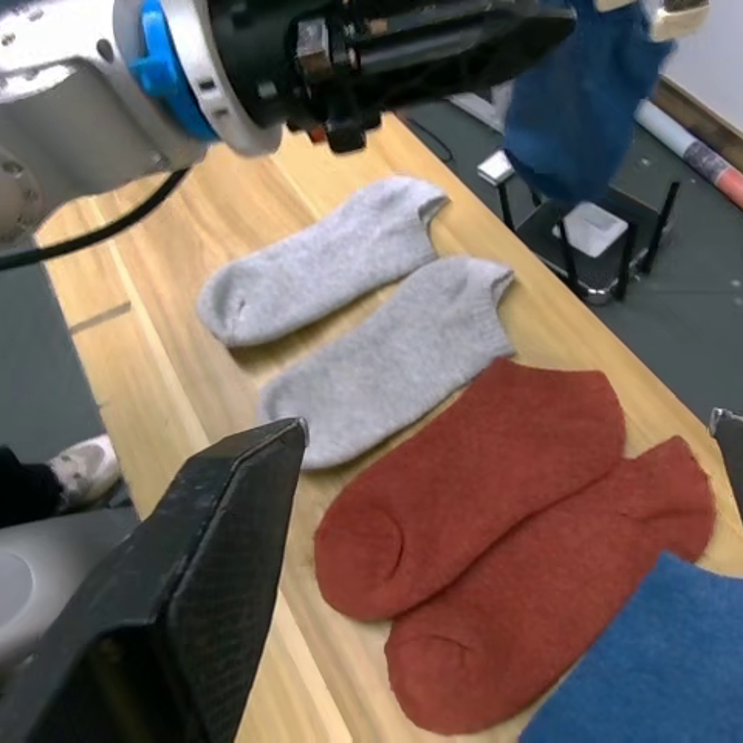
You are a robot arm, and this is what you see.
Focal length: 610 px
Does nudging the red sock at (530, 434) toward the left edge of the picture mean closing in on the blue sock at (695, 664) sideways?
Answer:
no
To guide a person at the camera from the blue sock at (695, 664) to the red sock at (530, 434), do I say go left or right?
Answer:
left
